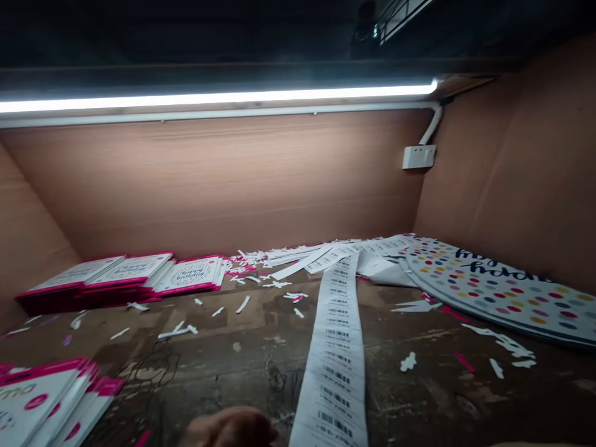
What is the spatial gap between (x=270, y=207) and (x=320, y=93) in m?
0.42

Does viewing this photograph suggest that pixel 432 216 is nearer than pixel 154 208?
No

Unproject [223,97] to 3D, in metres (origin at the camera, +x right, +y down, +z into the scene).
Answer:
(-0.180, -0.403, 0.450)

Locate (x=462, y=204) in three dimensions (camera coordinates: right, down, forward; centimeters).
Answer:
(49.3, -7.8, 64.9)

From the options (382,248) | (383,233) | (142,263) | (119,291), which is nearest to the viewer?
(119,291)

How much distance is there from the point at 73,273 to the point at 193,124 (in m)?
0.63

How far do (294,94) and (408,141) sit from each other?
1.383 feet

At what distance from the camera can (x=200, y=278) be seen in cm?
52.3

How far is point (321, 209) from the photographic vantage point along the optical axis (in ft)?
2.37

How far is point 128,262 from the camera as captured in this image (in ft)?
1.77

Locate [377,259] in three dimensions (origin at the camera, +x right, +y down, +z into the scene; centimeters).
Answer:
(22.3, 13.7, 58.8)

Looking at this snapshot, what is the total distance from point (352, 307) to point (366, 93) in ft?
2.13

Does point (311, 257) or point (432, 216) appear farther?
point (432, 216)

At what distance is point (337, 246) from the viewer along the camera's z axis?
66.8cm

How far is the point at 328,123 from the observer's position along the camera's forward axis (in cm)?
58.7

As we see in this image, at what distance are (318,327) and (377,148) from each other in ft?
2.25

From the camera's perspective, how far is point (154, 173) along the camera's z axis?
548 millimetres

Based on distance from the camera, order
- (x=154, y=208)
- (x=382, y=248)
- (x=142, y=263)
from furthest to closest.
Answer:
(x=382, y=248)
(x=154, y=208)
(x=142, y=263)

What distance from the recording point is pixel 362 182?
0.72 metres

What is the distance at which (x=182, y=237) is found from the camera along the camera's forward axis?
0.62m

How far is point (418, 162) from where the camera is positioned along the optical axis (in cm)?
68.6

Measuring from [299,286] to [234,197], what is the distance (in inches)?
16.11

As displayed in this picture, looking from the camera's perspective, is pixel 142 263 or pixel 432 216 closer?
pixel 142 263
